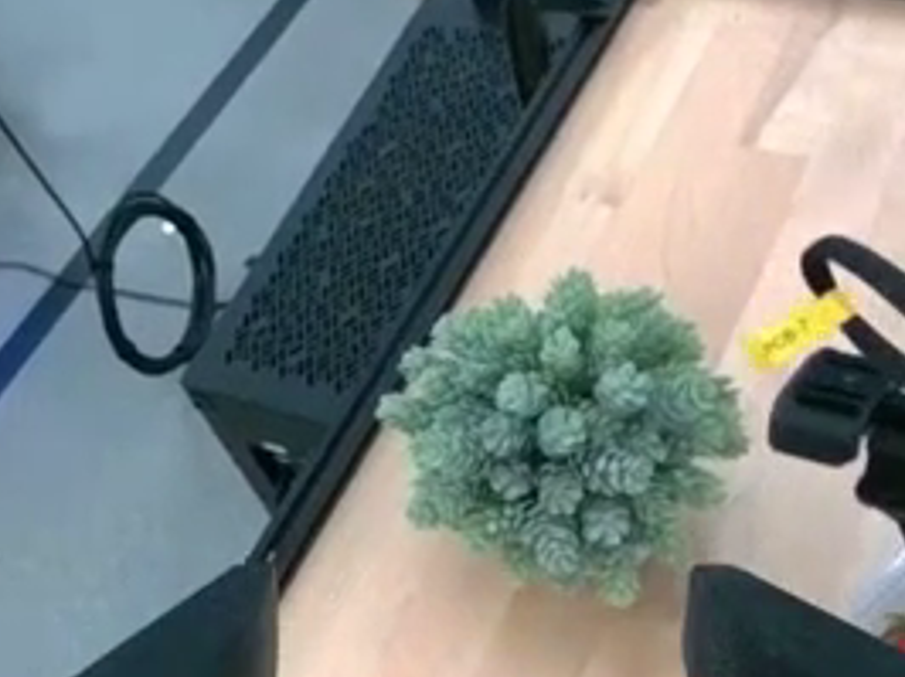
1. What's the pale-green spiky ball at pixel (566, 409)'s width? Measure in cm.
14.8 cm
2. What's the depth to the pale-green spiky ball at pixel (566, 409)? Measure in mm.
443 mm
